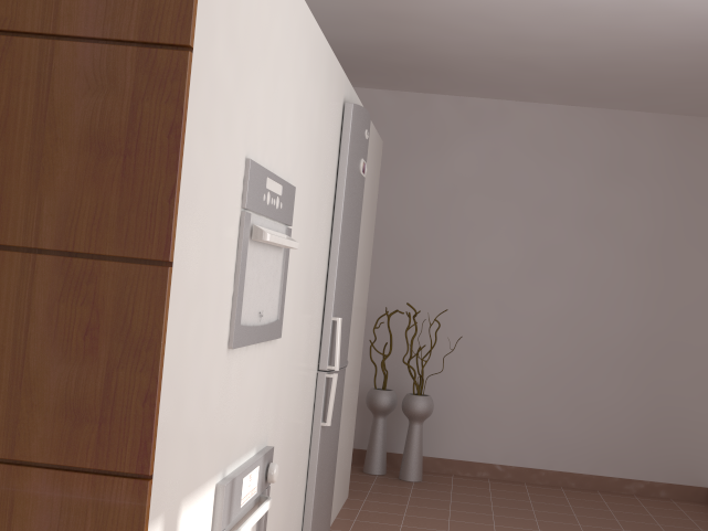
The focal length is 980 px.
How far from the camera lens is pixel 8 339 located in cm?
187

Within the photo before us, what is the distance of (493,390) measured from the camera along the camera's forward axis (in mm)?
6413

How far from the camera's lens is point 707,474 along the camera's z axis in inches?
245

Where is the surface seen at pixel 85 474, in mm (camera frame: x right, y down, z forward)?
(-501, 391, 1841)

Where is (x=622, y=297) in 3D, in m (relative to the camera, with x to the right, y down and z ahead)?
(1.76, 0.21, 6.34)

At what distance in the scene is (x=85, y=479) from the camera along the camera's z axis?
1840 millimetres

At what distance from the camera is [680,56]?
4.91m

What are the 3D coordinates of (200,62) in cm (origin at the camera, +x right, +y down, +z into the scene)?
(-29, -39, 191)

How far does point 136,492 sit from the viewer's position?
183 cm

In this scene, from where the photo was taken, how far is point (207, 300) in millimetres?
2116

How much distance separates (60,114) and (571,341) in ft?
16.3

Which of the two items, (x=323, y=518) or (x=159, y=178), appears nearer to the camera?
(x=159, y=178)

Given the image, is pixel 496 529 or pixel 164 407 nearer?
pixel 164 407

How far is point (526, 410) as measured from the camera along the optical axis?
6.38 m

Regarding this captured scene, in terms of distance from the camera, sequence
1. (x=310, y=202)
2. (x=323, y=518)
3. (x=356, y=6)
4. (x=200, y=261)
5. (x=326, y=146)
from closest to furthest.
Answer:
(x=200, y=261)
(x=310, y=202)
(x=326, y=146)
(x=323, y=518)
(x=356, y=6)

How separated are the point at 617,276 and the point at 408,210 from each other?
145cm

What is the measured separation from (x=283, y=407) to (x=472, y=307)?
11.3 ft

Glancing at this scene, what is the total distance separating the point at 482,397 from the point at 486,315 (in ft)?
1.80

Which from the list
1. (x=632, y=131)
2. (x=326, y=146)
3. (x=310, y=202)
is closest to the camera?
(x=310, y=202)

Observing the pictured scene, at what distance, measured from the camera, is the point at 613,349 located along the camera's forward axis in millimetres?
6330

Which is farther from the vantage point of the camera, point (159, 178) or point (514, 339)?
point (514, 339)

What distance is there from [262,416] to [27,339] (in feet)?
3.51

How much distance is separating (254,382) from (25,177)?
100cm
